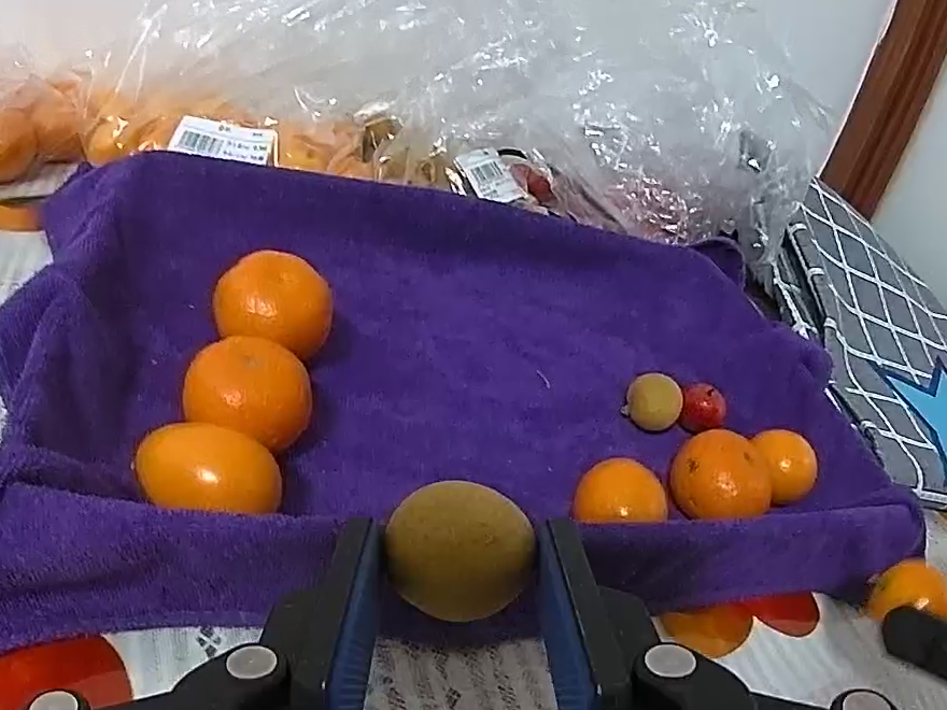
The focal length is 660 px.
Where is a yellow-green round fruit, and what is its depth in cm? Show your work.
Position in the image: (458, 545)
Opposite edges: (459, 481), (459, 621)
Apparent span = 621 - 481 = 140 px
True span ≈ 2.6 cm
Distance from the camera = focal length * true span / apparent span = 660 * 2.6 / 140 = 12.3 cm
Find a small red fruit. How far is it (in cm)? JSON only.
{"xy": [704, 405], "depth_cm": 28.0}
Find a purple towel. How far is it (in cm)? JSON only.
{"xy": [489, 337], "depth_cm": 29.8}
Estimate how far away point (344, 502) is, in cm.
19.9
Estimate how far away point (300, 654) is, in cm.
7.9
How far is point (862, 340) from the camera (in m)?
0.40
